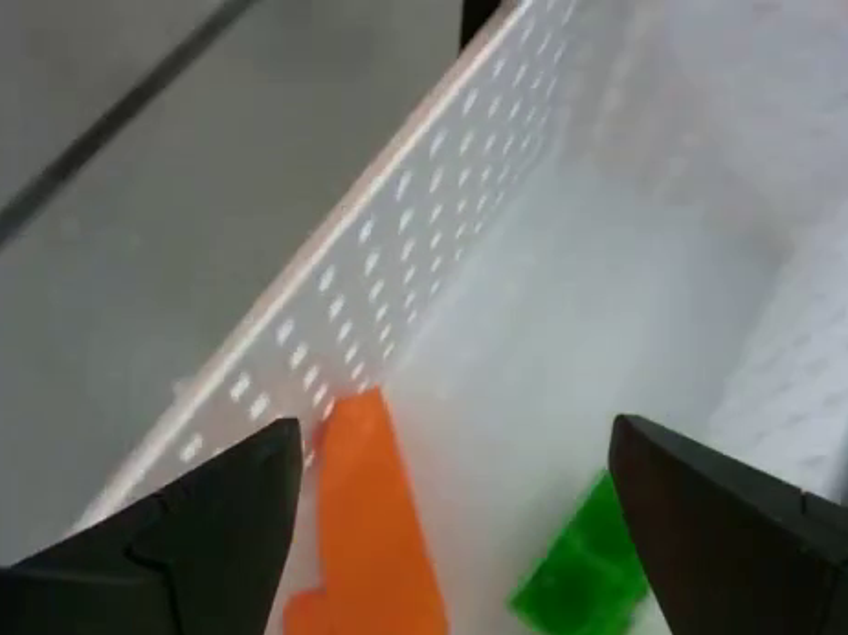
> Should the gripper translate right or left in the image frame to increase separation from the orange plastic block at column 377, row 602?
Right.
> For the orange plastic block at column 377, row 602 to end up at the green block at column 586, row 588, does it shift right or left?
Right.
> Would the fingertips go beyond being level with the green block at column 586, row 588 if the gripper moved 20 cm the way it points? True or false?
True.
